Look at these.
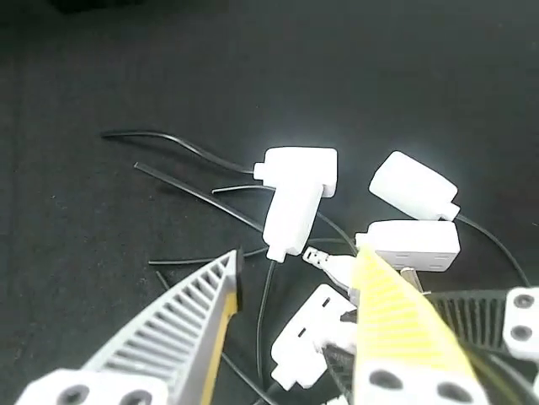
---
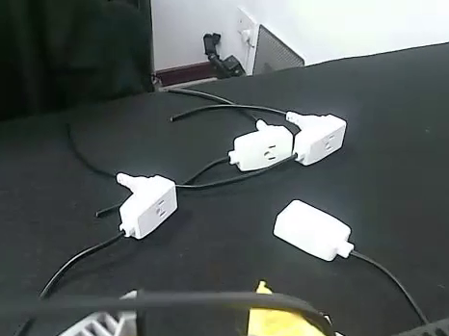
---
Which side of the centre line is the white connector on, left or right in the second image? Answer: left
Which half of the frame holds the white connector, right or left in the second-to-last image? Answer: right
